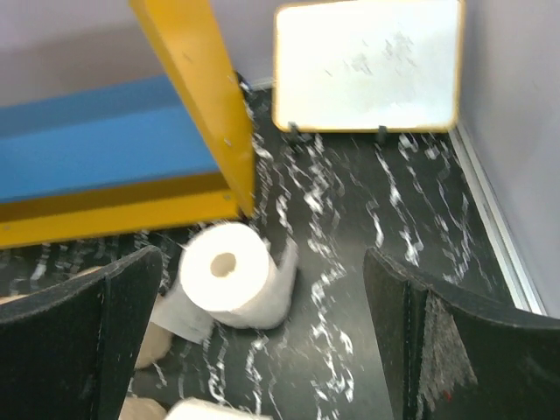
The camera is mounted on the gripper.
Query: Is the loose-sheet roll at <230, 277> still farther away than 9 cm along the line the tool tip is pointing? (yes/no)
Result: Yes
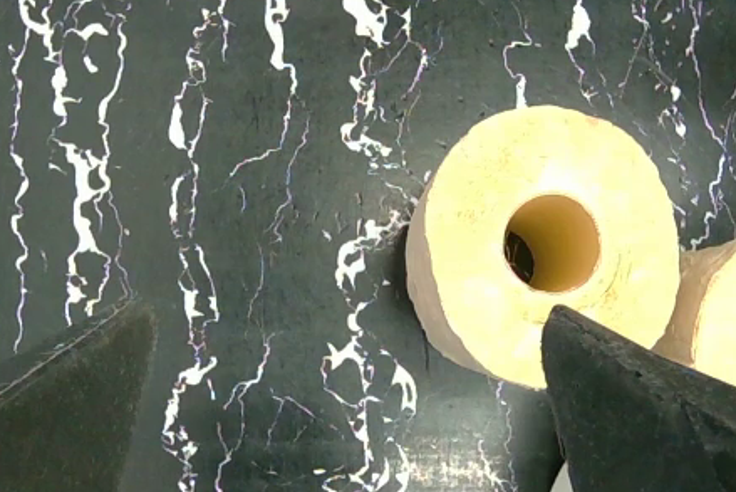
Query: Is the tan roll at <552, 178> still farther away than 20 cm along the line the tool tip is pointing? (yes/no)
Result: No
